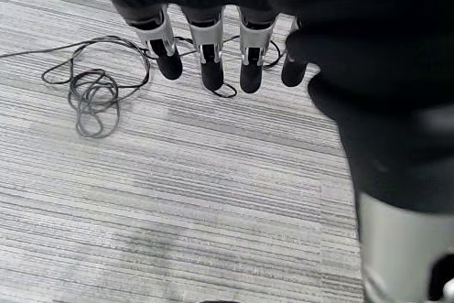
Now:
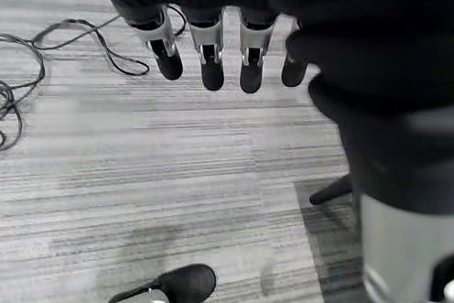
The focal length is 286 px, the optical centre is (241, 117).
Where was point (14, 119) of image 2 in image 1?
[114, 113]
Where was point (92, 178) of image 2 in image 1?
[163, 184]
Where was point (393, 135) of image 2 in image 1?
on the gripper
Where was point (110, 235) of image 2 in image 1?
[165, 244]
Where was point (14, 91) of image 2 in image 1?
[120, 89]
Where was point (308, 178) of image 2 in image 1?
hidden
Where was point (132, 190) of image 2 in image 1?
[194, 206]
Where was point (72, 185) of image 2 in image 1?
[145, 185]
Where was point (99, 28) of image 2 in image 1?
hidden
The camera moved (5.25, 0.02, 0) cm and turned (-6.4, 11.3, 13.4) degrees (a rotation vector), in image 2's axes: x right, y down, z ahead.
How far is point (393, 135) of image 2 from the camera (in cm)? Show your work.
Same point in image 1: it moves with the camera, so can't triangulate
Depth by eye ≈ 6.2 cm
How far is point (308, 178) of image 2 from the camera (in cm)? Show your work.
Same point in image 1: hidden, so can't triangulate
Depth by eye ≈ 65.3 cm
